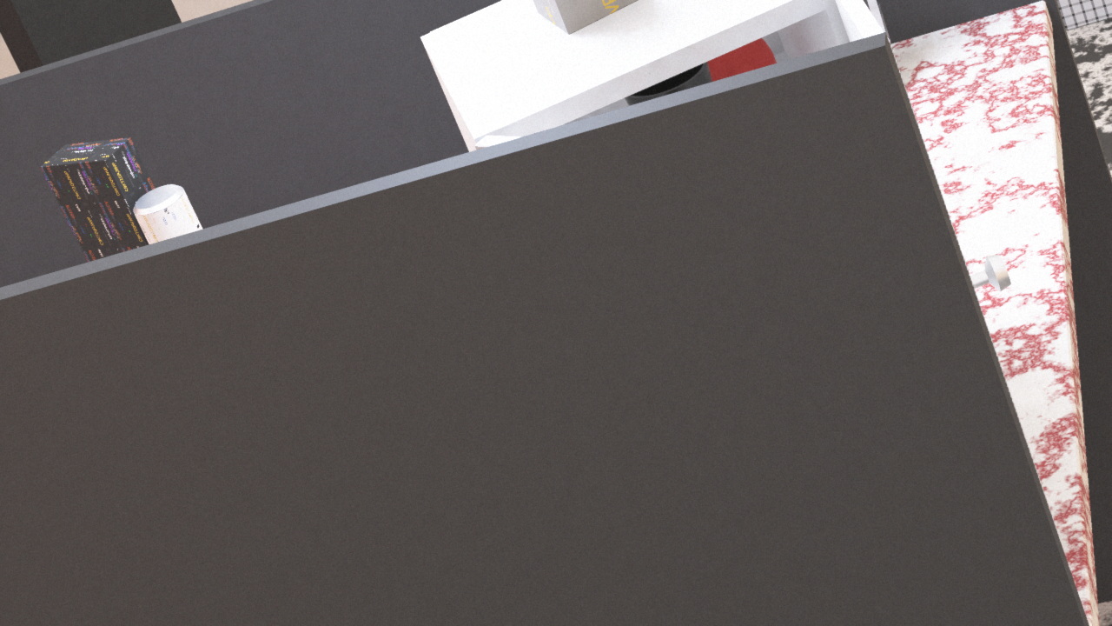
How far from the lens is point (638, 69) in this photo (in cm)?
203.0

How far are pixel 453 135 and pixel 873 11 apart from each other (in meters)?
0.52

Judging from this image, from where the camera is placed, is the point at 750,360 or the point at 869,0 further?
the point at 869,0

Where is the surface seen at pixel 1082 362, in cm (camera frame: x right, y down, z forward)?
(59.3, 5.6, 315.3)

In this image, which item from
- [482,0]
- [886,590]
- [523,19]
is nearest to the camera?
[886,590]

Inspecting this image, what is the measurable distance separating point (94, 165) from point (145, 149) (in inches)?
17.52

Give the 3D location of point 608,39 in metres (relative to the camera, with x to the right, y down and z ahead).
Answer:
(0.039, -0.204, 2.098)

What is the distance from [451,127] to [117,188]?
0.50 metres

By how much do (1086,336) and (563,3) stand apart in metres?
1.20

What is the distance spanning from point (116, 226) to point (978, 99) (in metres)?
0.86

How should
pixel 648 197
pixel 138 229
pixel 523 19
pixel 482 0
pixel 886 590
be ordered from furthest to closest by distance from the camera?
pixel 482 0 > pixel 138 229 > pixel 523 19 > pixel 886 590 > pixel 648 197

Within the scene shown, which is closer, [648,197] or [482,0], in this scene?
[648,197]

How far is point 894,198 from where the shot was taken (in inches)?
68.30

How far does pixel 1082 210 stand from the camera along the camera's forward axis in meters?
3.06

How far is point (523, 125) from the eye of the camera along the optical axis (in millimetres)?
2029

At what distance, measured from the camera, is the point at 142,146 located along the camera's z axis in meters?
3.16

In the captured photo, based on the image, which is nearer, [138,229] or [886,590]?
[886,590]

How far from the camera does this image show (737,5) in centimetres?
206.3

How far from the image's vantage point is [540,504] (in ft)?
6.17

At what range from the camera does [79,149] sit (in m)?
2.76

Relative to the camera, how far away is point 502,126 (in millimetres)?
2027

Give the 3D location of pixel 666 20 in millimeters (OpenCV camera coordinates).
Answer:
(82, -218, 2088)

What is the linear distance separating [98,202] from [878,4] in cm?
80.8
